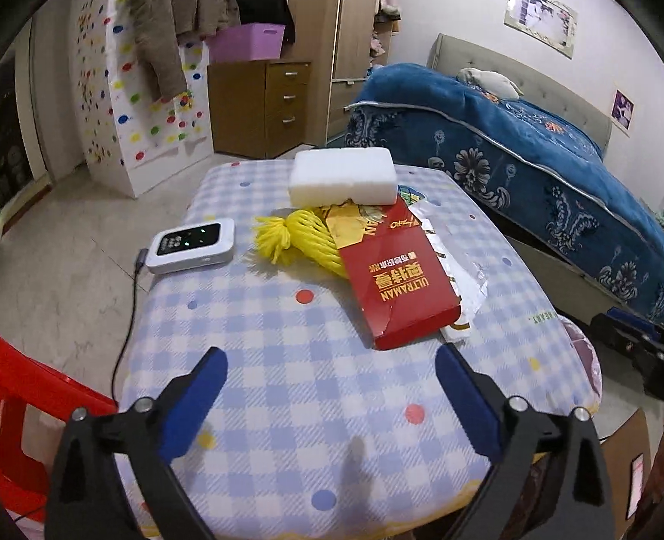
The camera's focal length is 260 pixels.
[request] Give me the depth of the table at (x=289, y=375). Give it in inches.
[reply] around 6.8in
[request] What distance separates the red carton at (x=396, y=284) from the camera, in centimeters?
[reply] around 20.7cm
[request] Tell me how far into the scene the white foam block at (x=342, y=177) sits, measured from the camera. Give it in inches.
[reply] around 9.0in
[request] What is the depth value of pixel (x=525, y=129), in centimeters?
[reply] around 42.7cm
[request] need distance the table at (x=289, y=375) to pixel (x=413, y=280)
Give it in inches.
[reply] around 4.8in
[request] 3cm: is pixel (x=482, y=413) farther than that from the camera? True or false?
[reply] true
